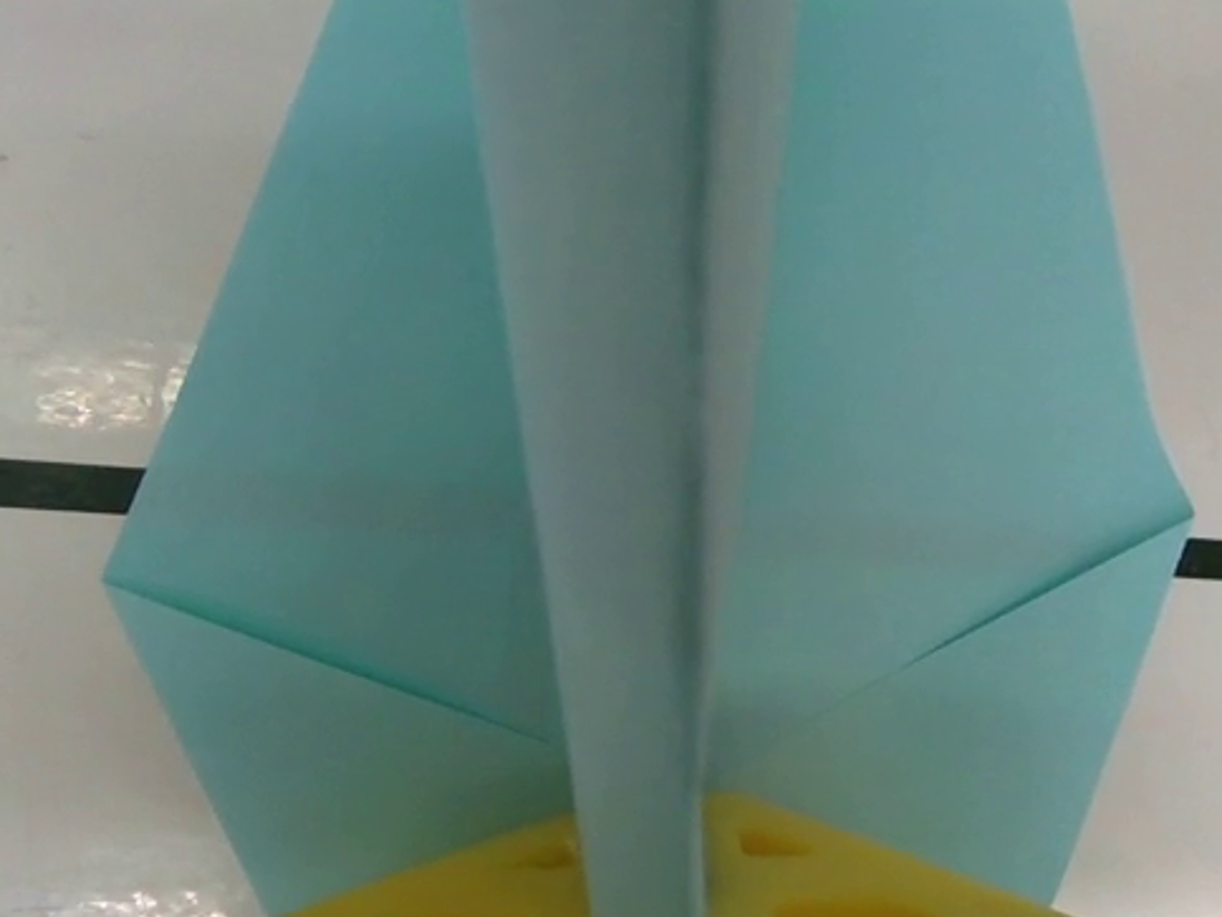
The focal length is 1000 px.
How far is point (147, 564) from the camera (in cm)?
8.2
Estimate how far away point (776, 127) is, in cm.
8.2
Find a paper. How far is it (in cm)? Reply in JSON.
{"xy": [662, 430], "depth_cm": 8.4}
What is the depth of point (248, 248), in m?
0.08
